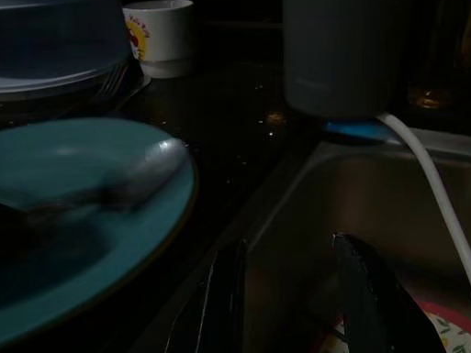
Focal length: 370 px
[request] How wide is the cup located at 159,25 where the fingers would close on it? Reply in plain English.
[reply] 3.0 inches or so.
